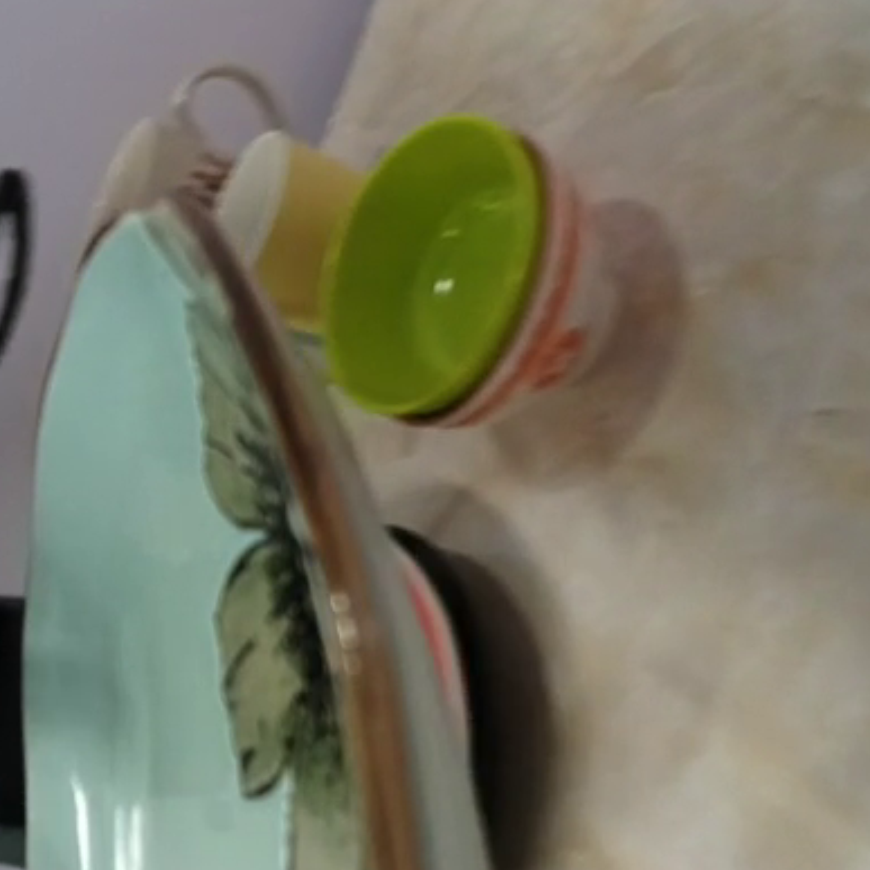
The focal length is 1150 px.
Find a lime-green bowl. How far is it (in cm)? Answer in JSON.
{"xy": [430, 273], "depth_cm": 45.9}
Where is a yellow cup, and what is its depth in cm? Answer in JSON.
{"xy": [284, 198], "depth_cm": 47.7}
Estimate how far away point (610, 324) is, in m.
0.414
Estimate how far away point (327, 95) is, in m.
0.793
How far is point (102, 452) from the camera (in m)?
0.188
